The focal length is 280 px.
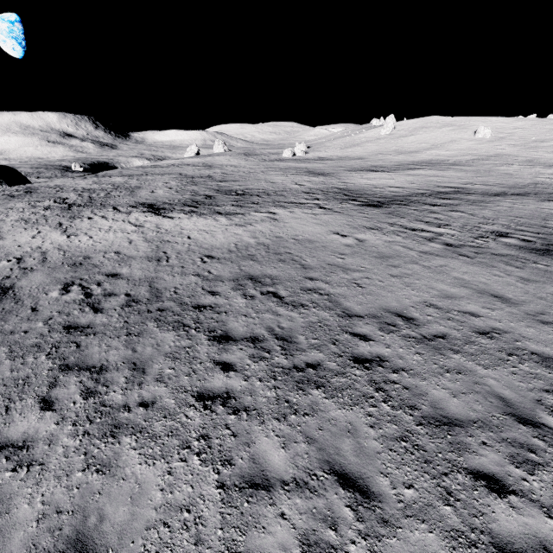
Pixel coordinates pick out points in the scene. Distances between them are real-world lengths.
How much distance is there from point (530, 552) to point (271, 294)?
848 centimetres

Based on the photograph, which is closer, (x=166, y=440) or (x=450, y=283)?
(x=166, y=440)

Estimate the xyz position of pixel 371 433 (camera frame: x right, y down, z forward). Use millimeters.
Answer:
(1948, 3199, 5641)

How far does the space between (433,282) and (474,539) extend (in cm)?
890

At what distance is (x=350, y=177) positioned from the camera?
1576 inches

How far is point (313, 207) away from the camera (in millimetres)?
24141

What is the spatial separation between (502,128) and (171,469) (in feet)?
288

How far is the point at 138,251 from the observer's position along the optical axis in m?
15.4

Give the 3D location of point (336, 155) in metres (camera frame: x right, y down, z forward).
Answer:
(15.03, -30.38, 69.19)

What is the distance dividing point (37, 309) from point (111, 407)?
6.50 m

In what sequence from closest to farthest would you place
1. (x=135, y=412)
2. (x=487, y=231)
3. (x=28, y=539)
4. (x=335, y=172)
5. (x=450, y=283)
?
(x=28, y=539), (x=135, y=412), (x=450, y=283), (x=487, y=231), (x=335, y=172)

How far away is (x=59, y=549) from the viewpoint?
4.12 m

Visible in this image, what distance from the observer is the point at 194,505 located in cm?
459

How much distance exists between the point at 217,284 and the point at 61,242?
12.3 meters

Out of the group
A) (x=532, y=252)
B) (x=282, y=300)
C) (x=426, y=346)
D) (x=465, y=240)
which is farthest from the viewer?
(x=465, y=240)

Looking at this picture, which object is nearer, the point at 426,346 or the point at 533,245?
the point at 426,346

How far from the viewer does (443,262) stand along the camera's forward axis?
1318 centimetres

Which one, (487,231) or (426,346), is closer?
(426,346)

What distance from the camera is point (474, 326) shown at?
344 inches

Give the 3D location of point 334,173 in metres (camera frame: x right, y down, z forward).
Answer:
(9.39, -16.63, 44.53)

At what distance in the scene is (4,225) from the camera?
2066 centimetres

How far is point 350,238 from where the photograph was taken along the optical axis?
54.6 feet

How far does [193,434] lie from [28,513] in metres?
2.70
